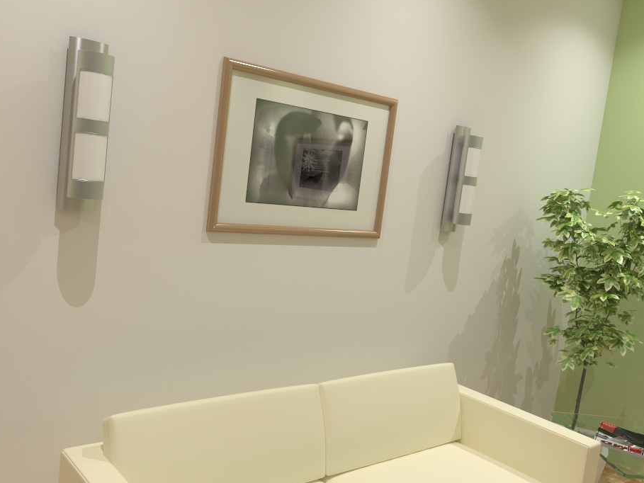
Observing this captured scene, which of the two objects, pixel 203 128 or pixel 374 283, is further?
pixel 374 283

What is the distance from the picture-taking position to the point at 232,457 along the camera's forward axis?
2.31 metres

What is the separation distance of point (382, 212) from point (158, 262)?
47.6 inches

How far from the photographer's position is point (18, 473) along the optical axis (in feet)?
7.26

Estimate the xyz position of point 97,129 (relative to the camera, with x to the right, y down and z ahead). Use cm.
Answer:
(-74, -37, 207)

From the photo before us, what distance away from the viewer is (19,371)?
216 cm

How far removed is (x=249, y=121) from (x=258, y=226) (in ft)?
1.46

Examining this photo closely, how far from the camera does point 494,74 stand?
3.61 meters

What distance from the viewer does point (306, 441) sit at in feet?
8.37

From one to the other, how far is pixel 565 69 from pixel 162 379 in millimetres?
3168

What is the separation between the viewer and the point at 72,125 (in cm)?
205

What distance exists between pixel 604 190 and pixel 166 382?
11.1 feet

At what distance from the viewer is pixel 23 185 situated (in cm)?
208

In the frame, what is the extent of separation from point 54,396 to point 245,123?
1283mm

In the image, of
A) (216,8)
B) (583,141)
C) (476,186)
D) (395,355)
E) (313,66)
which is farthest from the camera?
(583,141)

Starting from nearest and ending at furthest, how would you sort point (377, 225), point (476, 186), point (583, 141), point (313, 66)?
1. point (313, 66)
2. point (377, 225)
3. point (476, 186)
4. point (583, 141)

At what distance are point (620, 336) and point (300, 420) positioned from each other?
2217 millimetres

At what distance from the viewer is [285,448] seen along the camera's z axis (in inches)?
97.4

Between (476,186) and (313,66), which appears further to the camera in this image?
(476,186)

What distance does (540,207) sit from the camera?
4.14m

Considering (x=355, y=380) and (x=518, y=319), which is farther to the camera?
(x=518, y=319)

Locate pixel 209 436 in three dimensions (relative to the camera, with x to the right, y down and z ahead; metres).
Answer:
(-0.41, 0.71, 2.27)

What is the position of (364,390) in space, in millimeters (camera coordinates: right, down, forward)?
(190, 668, 2814)
